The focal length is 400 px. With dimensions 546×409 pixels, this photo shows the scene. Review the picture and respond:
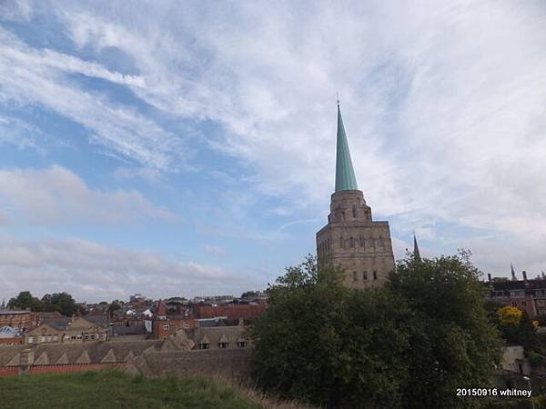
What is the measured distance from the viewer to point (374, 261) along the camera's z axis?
162 ft

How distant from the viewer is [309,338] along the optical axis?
22641 millimetres

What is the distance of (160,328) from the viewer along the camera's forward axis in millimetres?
49156

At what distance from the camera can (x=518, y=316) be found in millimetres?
57844

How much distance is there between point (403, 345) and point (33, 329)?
1935 inches

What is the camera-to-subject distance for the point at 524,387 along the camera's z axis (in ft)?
120

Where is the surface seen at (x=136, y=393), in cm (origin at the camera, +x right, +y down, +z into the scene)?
(-449, 619, 1302)

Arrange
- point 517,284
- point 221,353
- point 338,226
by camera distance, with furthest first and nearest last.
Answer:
point 517,284, point 338,226, point 221,353

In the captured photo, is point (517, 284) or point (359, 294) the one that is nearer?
point (359, 294)

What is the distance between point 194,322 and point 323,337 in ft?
129

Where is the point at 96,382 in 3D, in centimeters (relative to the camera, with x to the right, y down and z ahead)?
(-654, 657, 1466)

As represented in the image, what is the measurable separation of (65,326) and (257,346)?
134 ft

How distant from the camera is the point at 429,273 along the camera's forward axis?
26.7 metres

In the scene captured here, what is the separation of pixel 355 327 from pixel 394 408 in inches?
184

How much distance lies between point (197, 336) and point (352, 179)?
91.5 feet

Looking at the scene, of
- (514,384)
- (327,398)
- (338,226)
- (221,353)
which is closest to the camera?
(327,398)

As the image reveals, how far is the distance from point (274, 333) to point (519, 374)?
2951 cm

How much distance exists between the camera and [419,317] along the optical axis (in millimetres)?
24641

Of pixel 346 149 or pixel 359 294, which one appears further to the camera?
pixel 346 149

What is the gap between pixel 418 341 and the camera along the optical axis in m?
23.5

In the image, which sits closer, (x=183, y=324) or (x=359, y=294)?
(x=359, y=294)

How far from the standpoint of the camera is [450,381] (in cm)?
2247

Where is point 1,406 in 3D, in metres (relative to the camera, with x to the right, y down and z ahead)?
(-7.55, 5.63, 11.03)
